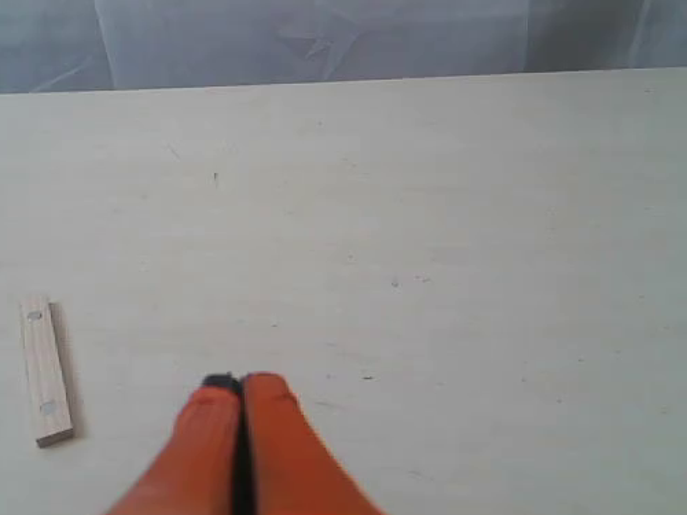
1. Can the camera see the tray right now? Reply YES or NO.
NO
